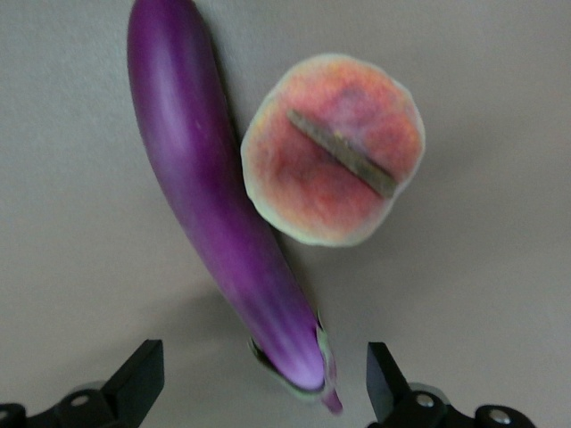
- Depth-wise, the peach at (332, 160) or the eggplant at (213, 206): which comes first? Answer in a sentence.
- It's the peach.
- I'm curious how wide the peach at (332, 160) is. Tell me briefly.
- Maybe 6.8 centimetres.
